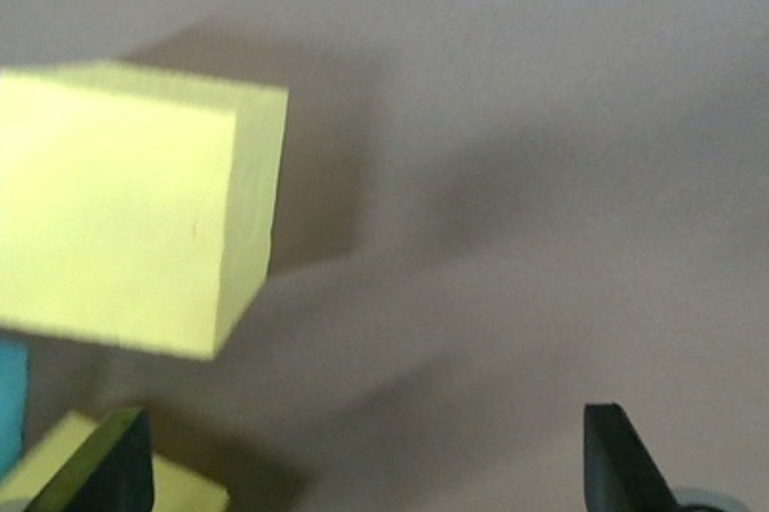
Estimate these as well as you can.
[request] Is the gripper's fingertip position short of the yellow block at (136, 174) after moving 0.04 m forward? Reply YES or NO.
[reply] NO
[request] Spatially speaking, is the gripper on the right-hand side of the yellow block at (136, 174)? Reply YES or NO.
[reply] YES
